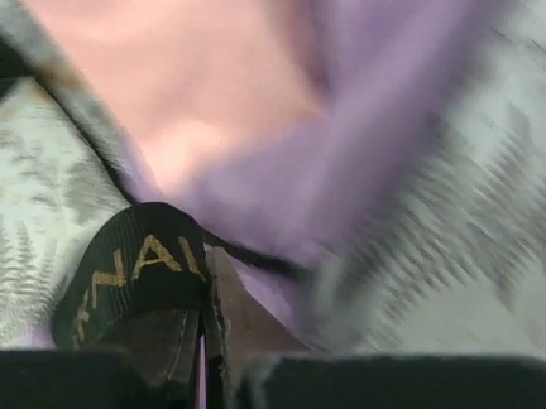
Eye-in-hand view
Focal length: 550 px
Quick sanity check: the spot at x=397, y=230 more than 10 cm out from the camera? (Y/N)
Y.
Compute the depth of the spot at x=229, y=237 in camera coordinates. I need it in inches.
9.2
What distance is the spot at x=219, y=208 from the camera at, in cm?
23.3
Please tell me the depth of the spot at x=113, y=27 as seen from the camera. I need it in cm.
18.0
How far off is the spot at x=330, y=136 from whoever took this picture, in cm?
20.9
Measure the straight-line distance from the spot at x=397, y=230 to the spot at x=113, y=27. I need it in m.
0.144
